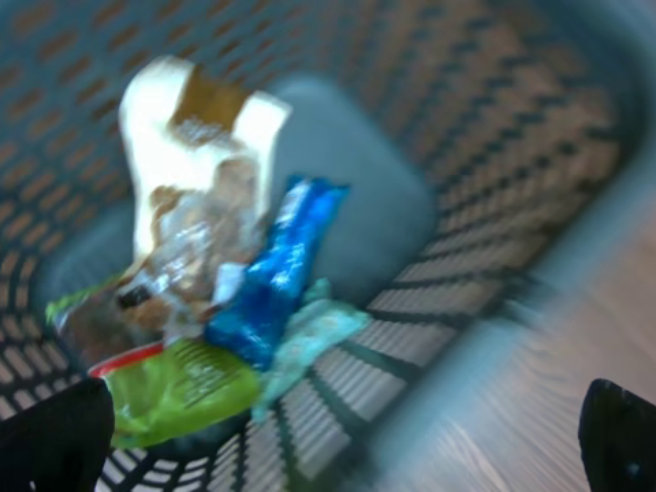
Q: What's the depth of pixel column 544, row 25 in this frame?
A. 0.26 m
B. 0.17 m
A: A
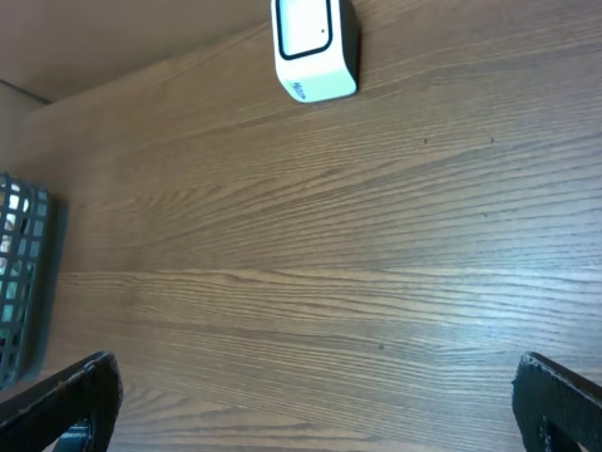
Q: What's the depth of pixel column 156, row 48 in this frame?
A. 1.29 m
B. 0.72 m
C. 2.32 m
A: B
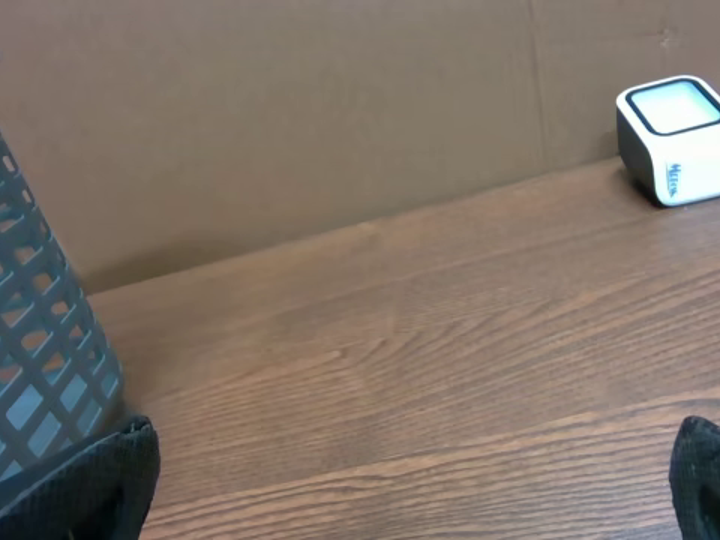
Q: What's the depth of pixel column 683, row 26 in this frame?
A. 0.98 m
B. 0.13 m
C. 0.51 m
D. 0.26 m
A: C
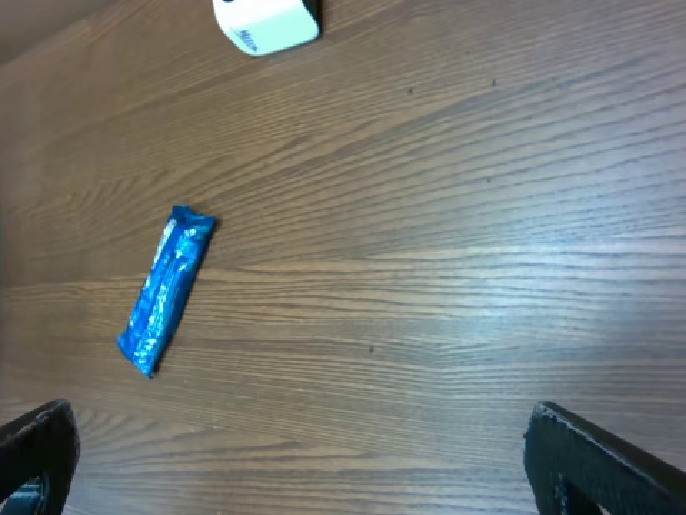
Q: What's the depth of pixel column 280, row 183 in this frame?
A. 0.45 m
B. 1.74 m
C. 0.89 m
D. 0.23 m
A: A
